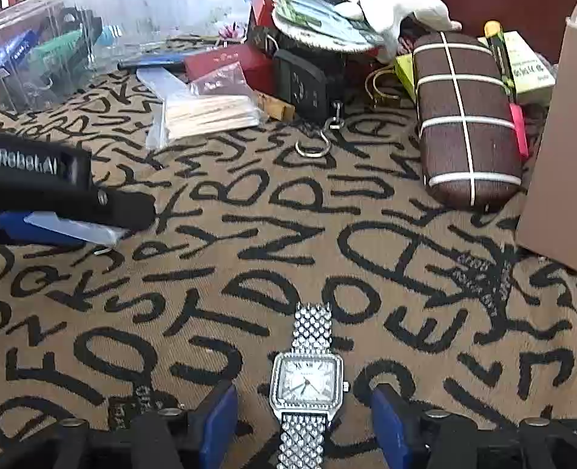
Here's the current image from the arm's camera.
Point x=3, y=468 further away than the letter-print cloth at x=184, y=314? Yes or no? No
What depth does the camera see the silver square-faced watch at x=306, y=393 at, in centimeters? About 13.1 centimeters from the camera.
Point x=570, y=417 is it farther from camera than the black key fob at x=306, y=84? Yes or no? No
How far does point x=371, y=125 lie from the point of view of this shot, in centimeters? Maybe 32.3 centimeters.
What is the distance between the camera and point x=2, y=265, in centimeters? Close to 23.3 centimeters.
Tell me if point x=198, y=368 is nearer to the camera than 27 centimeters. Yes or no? Yes
